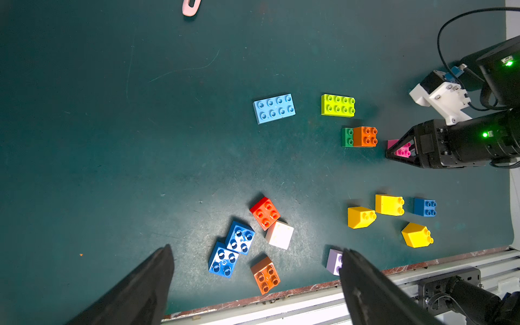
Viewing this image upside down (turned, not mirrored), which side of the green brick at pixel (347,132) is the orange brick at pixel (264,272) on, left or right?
Right.
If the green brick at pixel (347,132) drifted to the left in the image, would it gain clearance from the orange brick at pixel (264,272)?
No.
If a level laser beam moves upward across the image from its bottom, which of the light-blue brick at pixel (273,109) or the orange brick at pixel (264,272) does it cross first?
The orange brick.
